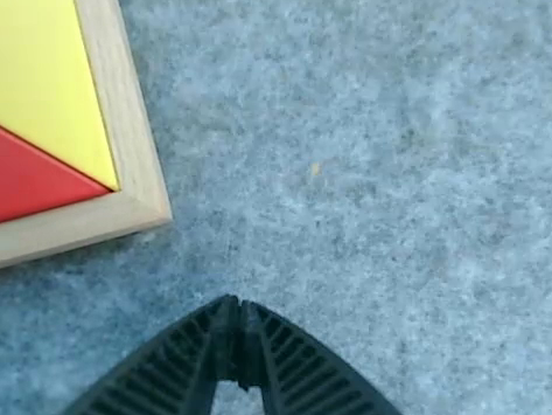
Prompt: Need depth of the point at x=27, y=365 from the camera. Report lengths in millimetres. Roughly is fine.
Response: I'd say 134 millimetres.

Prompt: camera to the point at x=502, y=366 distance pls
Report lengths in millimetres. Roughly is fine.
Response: Roughly 136 millimetres.

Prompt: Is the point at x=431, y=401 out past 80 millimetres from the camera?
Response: yes

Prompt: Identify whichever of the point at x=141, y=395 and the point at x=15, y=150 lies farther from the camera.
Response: The farther one is the point at x=15, y=150.

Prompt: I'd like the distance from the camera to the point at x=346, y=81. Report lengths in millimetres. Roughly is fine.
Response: The point at x=346, y=81 sits about 146 millimetres away.

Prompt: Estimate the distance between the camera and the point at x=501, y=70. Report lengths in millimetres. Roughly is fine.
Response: Depth: 147 millimetres.

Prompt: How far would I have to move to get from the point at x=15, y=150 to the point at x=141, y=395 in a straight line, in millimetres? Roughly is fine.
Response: Best guess: 74 millimetres.

